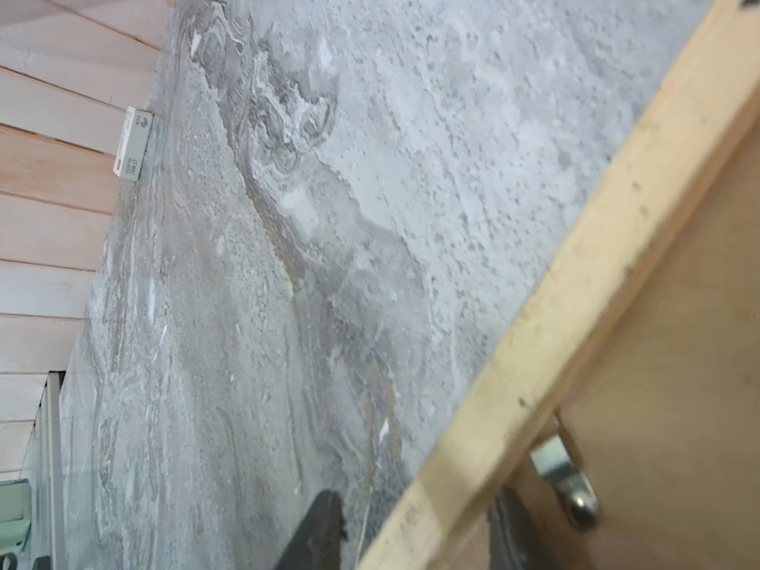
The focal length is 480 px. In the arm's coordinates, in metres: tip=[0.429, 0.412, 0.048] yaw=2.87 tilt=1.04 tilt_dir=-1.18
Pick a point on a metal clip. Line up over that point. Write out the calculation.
Metal clip: at (550, 454)
Spot straight below the gripper: (445, 507)
Error right in the image ≈ 0.021 m
Error up in the image ≈ 0.011 m
Image right, in the arm's axes = (cos(yaw), sin(yaw)) = (cos(2.87), sin(2.87)) = (-0.963, 0.268)
Image up, in the arm's axes = (-sin(yaw), cos(yaw)) = (-0.268, -0.963)
Move = error right · image right + error up · image up = 0.021 · (-0.963, 0.268) + 0.011 · (-0.268, -0.963) = (-0.023, -0.005) m
Target = tip + move = (0.429, 0.412) + (-0.023, -0.005) = (0.406, 0.407) m
Length of the move = √((-0.023)² + (-0.005)²) = 0.024 m
Lined up to begin with (within 0.02 m)? 0.024 ≥ 0.02, so no
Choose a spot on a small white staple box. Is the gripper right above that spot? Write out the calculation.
Small white staple box: at (138, 119)
Spot straight below the gripper: (445, 507)
Error right in the image ≈ -0.347 m
Error up in the image ≈ 0.229 m
Image right, in the arm's axes = (cos(yaw), sin(yaw)) = (cos(2.87), sin(2.87)) = (-0.963, 0.268)
Image up, in the arm's axes = (-sin(yaw), cos(yaw)) = (-0.268, -0.963)
Move = error right · image right + error up · image up = -0.347 · (-0.963, 0.268) + 0.229 · (-0.268, -0.963) = (0.273, -0.314) m
Target = tip + move = (0.429, 0.412) + (0.273, -0.314) = (0.702, 0.098) m
Length of the move = √(0.273² + (-0.314)²) = 0.416 m
Lined up (within 0.02 m)? 0.416 ≥ 0.02, so no
